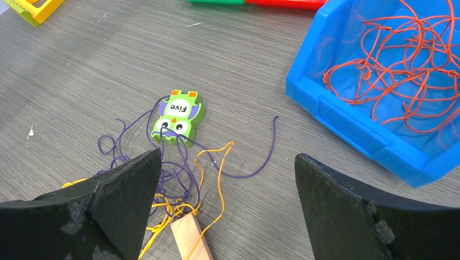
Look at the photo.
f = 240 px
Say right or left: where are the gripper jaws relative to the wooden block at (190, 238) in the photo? Right.
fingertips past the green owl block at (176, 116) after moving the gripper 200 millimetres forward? Yes.
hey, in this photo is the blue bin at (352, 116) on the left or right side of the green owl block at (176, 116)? Right.
